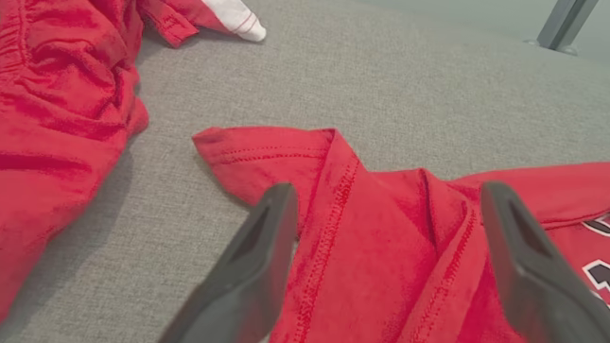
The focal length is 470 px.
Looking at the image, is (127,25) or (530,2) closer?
(127,25)

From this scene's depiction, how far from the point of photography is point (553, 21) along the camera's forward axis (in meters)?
0.688

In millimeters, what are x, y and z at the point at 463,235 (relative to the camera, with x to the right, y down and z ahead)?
(74, 31, 215)

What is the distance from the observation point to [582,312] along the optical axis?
0.066 metres

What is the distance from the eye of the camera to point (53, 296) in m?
0.219

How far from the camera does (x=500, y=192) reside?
93 mm

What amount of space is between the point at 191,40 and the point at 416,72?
166mm

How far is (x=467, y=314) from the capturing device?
20.9 centimetres

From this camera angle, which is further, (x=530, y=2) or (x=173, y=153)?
(x=530, y=2)

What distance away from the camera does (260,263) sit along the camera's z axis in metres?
0.088

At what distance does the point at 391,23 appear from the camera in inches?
16.50

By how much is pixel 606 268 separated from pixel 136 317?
23.8 cm

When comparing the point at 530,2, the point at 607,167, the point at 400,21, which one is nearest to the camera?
the point at 607,167

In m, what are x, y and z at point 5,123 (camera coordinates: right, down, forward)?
(-0.126, -0.021, 0.223)

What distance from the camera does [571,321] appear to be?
6.5 cm

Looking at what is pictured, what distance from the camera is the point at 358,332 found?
208 mm

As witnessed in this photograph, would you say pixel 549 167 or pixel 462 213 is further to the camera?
pixel 549 167

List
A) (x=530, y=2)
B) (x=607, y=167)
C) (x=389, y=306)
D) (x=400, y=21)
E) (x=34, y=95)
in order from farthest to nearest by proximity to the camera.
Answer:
(x=530, y=2) > (x=400, y=21) > (x=607, y=167) > (x=34, y=95) > (x=389, y=306)

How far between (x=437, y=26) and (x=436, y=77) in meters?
0.106

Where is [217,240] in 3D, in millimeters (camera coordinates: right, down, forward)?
(-40, 32, 239)

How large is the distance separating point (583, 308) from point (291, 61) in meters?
0.298

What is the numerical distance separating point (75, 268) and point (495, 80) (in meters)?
0.312
